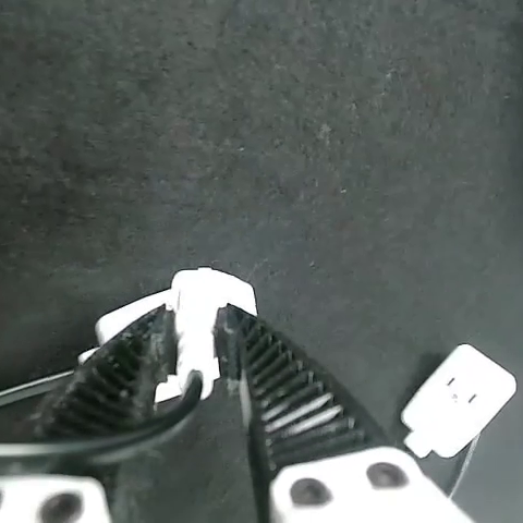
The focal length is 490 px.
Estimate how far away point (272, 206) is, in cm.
18.8
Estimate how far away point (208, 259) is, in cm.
17.6
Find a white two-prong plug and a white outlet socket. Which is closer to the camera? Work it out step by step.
White two-prong plug: at (208, 290), depth: about 13.6 cm
White outlet socket: at (458, 400), depth: about 23.4 cm
Comparison: 13.6 < 23.4
Answer: white two-prong plug
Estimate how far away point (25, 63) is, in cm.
13.8
